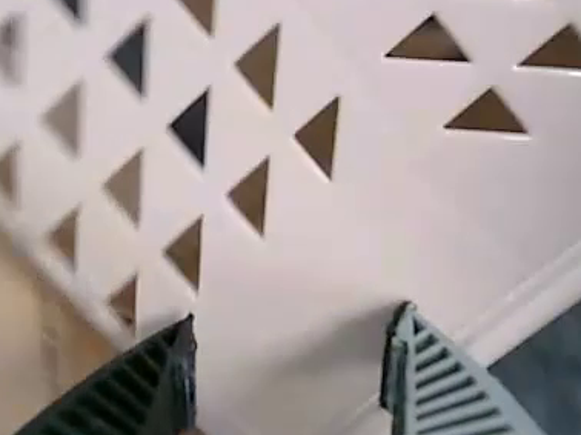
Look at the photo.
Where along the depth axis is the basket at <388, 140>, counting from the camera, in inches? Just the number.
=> 5.6
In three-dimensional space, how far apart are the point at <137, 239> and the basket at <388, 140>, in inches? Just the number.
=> 2.2
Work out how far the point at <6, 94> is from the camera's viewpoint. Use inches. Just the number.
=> 5.8
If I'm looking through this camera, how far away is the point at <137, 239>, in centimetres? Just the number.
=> 14.9
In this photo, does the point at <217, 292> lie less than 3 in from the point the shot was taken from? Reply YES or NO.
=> NO
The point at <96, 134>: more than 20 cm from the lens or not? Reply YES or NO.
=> NO
